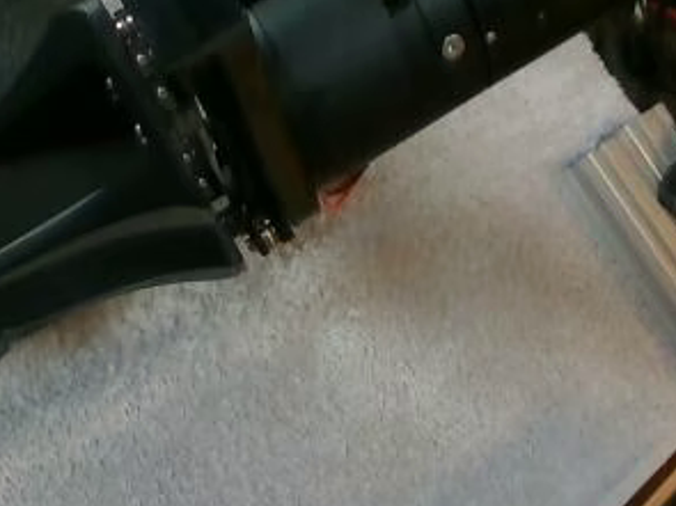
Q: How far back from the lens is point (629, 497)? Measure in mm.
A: approximately 535 millimetres
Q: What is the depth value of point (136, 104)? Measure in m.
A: approximately 0.275 metres
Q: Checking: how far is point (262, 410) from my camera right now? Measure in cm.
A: approximately 44.6 centimetres
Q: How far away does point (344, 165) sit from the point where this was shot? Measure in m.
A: approximately 0.304 metres
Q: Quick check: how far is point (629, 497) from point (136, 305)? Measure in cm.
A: approximately 21.6 centimetres
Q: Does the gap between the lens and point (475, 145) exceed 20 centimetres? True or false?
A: true
